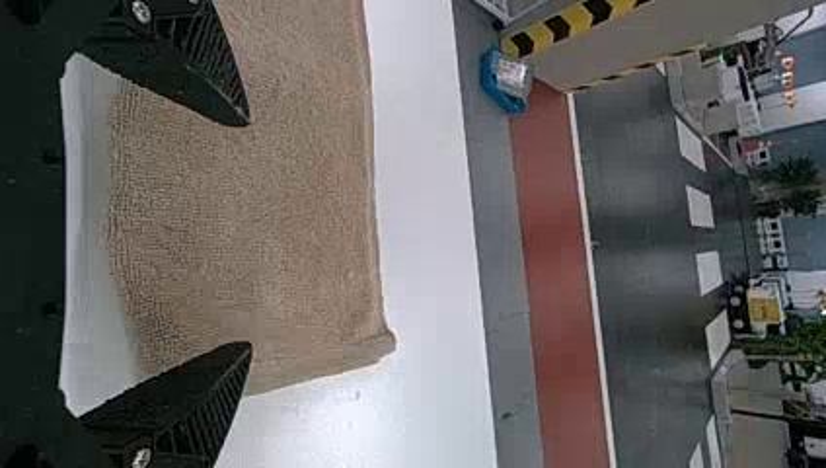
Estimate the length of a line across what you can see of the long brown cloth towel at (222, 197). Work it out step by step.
Physical size ≈ 16.5 cm
Edge pixels: (109, 208), (371, 184)
Size in pixels = √((371 − 109)² + (208 − 184)²) = 263 px
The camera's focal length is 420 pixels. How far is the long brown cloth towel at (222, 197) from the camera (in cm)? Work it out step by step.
Depth = focal length × physical size / size in pixels = 420 × 16.5 / 263 = 26.3 cm
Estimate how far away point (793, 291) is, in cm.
1142.6
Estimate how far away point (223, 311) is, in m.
0.23
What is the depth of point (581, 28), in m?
1.96
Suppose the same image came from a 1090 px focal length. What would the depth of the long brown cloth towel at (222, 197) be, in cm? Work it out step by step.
Depth = focal length × physical size / size in pixels = 1090 × 16.5 / 263 = 68.4 cm
